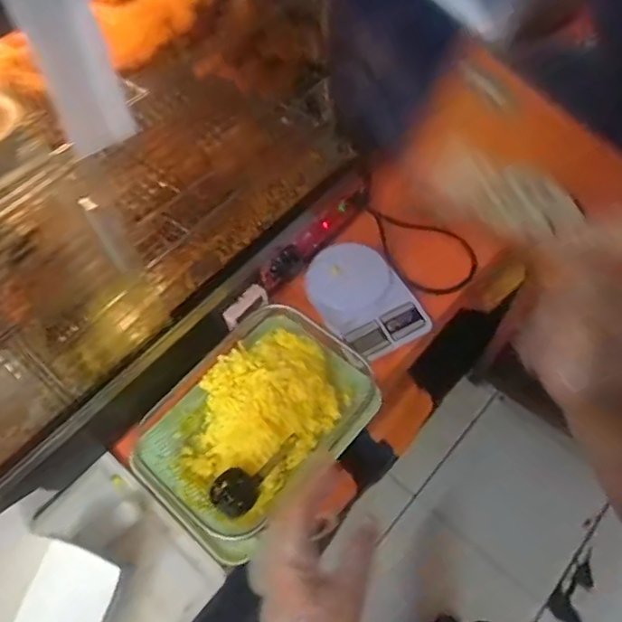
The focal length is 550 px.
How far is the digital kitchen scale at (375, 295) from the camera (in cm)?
83.7
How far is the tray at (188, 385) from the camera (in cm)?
74.9
